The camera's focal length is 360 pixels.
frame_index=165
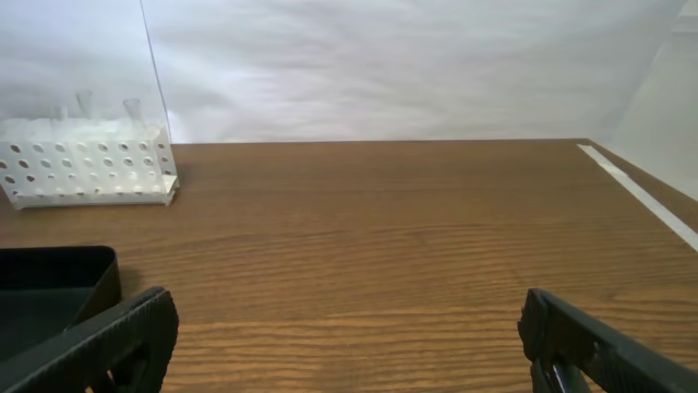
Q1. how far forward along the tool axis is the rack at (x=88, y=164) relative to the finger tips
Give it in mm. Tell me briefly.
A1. Approx. 270 mm.

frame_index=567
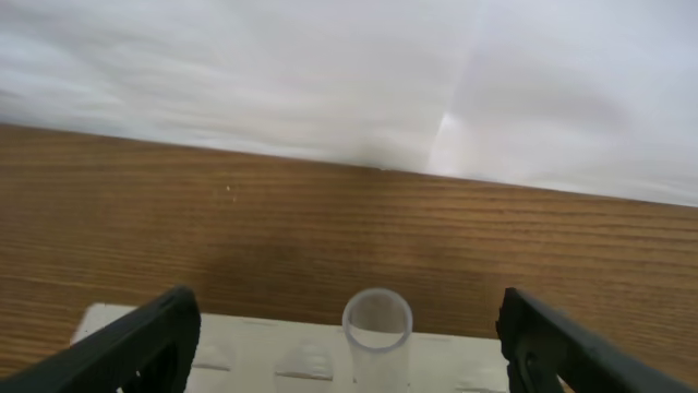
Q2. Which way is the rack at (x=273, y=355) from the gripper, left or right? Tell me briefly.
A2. Confirmed: left.

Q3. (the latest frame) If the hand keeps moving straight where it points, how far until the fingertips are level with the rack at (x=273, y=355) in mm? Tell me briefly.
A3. 48 mm from the fingertips.

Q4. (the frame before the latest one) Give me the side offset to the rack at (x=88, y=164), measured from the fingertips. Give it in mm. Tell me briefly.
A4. Just about 314 mm left.

